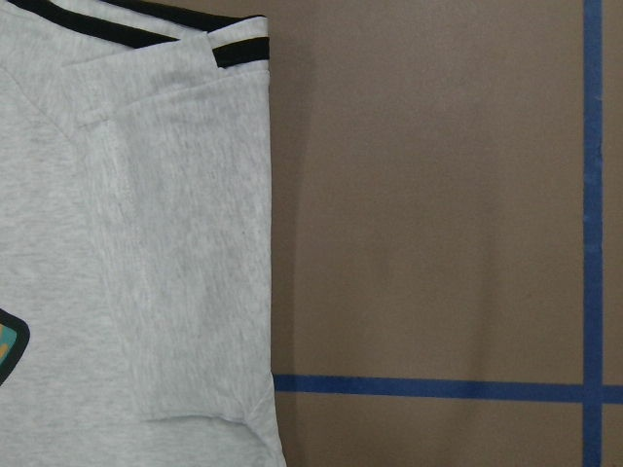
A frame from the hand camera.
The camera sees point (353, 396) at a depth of two hundred fifty-one millimetres.
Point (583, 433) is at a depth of two hundred forty-one millimetres.
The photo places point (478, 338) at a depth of two hundred forty-seven millimetres.
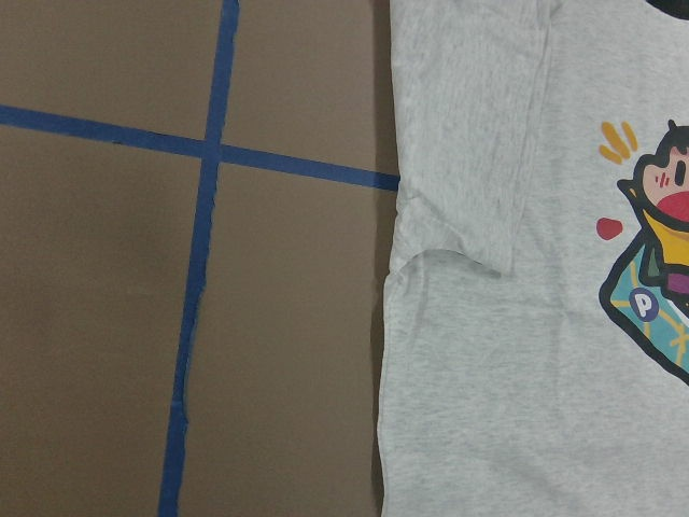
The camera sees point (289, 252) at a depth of two hundred eighty-one millimetres.
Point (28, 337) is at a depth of two hundred thirty-nine millimetres.
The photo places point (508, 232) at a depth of three hundred nineteen millimetres.
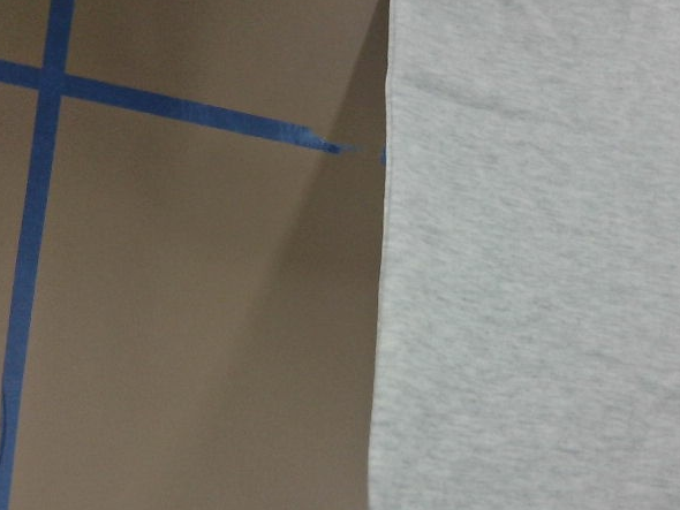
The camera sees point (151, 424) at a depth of two hundred seventy-six millimetres.
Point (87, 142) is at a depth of two hundred fifty-one millimetres.
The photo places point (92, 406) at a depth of two hundred seventy millimetres.
